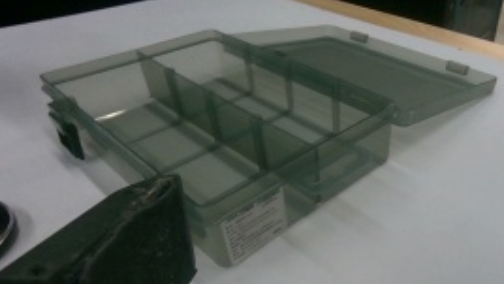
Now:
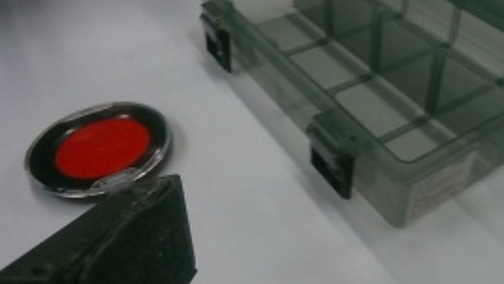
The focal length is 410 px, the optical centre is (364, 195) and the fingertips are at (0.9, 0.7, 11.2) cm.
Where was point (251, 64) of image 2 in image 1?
[103, 150]
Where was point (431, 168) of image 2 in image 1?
[235, 209]
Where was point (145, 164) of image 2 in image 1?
out of view
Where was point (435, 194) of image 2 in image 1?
[254, 233]
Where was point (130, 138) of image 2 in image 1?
out of view
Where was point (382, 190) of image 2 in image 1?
[210, 238]
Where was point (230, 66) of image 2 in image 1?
[83, 154]
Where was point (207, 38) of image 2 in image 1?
[58, 132]
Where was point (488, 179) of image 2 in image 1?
[311, 215]
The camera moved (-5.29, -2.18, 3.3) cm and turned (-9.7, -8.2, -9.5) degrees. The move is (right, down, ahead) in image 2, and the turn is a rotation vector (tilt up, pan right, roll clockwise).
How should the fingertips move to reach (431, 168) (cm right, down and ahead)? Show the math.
Match in image 1: (235, 209)
Lens distortion: small
Corrected for the turn = (235, 209) rotated by (9.7, 8.2, 9.5) degrees = (301, 124)
Parallax in x = 301 - 431 = -130 px
Pixels from centre = 301 - 364 = -63 px
Depth = (focal length × move right - pixels from centre × move ahead) / parallax = (410 × (-5.29) - (-63) × 3.3) / (-130) = (-2168.9 - (-207.9)) / (-130) = -1961 / (-130) = 15.1 cm
Right of the camera = (x - centre x) × depth / focal length = (431 - 364) × 15.1 / 410 = 2.5 cm
Down from the camera = (y - centre y) × depth / focal length = (168 - 195) × 15.1 / 410 = -1.0 cm
From the fingertips = (right, down, depth) - fingertips = (2.5, -1.0, 15.1) - (0.9, 0.7, 11.2) = (1.6, -1.7, 3.9) cm
Would closing now pinch that exact spot? no
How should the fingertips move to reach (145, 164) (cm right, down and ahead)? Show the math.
Match in image 1: out of view, so can't triangulate
Estimated depth ≈ 18.3 cm
Right of the camera = (x - centre x) × depth / focal length = (145 - 364) × 18.3 / 410 = -9.8 cm
Down from the camera = (y - centre y) × depth / focal length = (164 - 195) × 18.3 / 410 = -1.4 cm
From the fingertips = (right, down, depth) - fingertips = (-9.8, -1.4, 18.3) - (0.9, 0.7, 11.2) = (-10.7, -2.1, 7.1) cm
Would closing now pinch that exact spot? no
